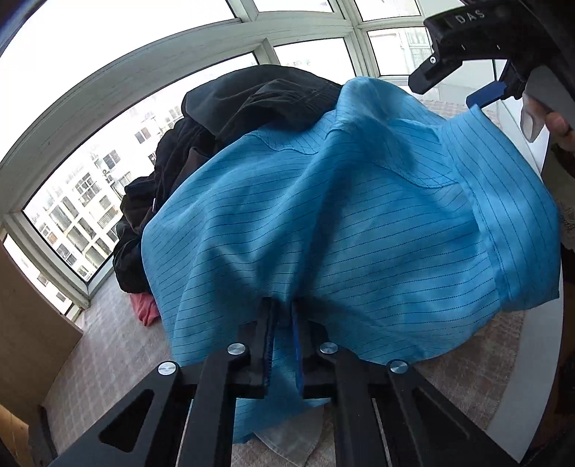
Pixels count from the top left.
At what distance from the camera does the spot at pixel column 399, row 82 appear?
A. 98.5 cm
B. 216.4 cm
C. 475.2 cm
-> A
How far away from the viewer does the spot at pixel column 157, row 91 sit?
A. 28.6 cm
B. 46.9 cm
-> B
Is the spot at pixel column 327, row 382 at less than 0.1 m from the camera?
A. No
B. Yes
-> B
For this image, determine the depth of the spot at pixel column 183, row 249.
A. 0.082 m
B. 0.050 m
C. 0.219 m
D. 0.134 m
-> D
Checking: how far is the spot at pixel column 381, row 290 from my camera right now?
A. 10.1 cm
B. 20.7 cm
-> A
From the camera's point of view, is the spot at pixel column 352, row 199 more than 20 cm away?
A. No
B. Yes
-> A
